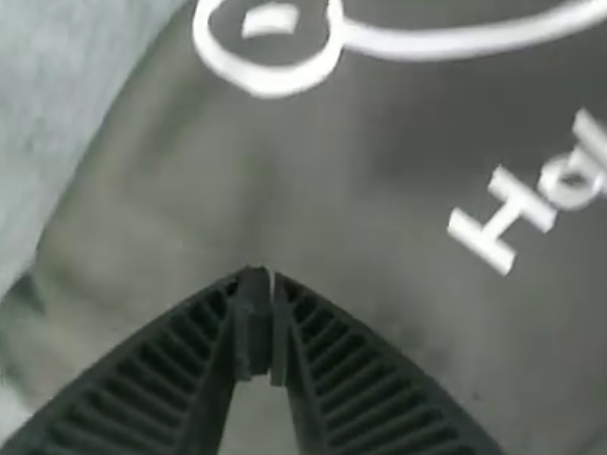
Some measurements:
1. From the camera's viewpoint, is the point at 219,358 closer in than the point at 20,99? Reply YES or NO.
YES
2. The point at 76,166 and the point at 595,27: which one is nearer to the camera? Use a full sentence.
Checking the point at 76,166 against the point at 595,27, the one with less depth is the point at 595,27.
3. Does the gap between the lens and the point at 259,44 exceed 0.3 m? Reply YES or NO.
NO
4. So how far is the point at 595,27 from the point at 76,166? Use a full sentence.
A straight line from the point at 595,27 to the point at 76,166 would be 0.120 m long.
